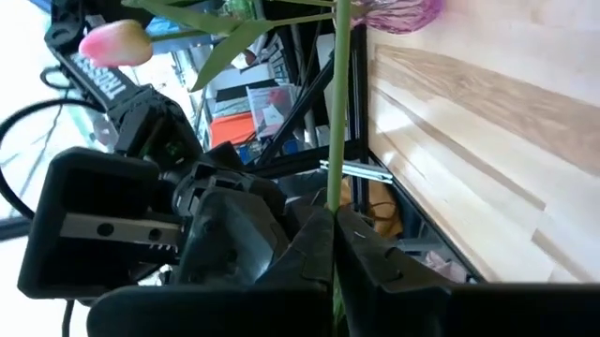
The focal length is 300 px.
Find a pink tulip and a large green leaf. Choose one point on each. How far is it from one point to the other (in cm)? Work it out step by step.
Pink tulip: at (115, 45), depth ≈ 21.0 cm
Large green leaf: at (255, 27), depth ≈ 26.3 cm
Offset in the image plane ≈ 9.7 cm
Depth offset = 26.3 - 21.0 = 5.3 cm
Distance = sqrt(offset in the image plane^2 + depth offset^2) = sqrt(9.7^2 + 5.3^2) = 11.1 cm
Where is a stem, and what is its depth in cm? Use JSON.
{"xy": [342, 18], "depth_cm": 9.4}
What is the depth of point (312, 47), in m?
0.800
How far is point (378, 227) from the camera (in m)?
1.179
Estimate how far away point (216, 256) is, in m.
0.137
